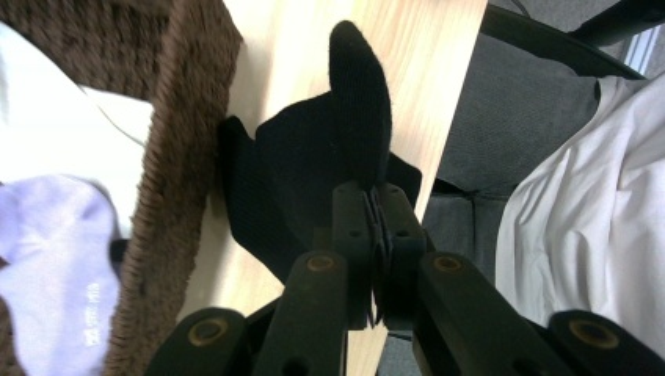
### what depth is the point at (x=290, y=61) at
260 millimeters

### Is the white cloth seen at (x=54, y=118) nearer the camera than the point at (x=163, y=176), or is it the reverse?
the point at (x=163, y=176)

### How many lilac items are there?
There is one lilac item.

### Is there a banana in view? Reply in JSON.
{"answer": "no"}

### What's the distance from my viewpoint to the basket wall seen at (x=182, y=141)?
173 millimeters

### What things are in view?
Gripper, black cloth item, brown woven basket, lilac sock, white fabric, wooden table, grey chair

